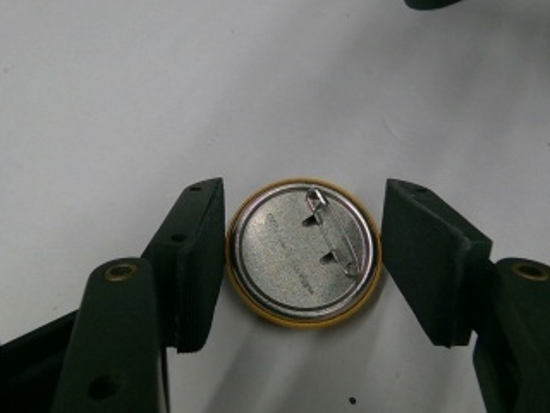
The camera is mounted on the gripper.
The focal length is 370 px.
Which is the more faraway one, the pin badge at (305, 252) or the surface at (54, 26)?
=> surface at (54, 26)
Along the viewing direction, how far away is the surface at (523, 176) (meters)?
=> 0.123
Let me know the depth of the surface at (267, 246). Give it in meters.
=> 0.102
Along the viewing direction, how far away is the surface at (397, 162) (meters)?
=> 0.124
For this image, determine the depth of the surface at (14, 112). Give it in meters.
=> 0.131
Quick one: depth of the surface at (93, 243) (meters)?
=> 0.109
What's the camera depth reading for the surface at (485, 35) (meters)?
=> 0.155
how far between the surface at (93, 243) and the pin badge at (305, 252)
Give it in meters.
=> 0.062
